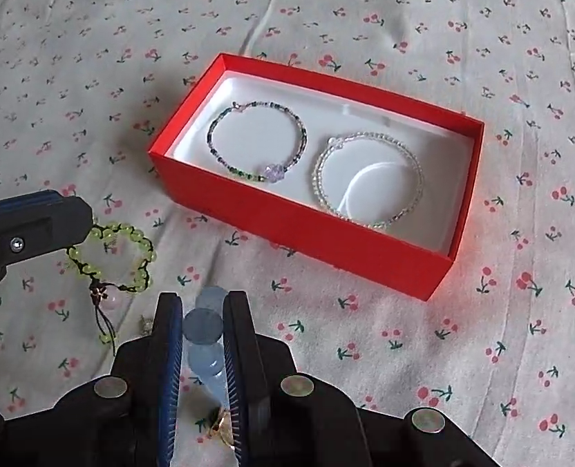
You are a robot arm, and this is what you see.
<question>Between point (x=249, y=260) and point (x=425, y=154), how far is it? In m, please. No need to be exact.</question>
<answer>0.12 m</answer>
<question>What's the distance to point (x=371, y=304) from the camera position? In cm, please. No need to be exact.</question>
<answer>24 cm</answer>
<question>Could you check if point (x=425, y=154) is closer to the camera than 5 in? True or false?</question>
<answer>False</answer>
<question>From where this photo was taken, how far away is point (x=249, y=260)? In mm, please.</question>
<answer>261 mm</answer>
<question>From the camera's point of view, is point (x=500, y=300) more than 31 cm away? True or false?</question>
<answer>False</answer>
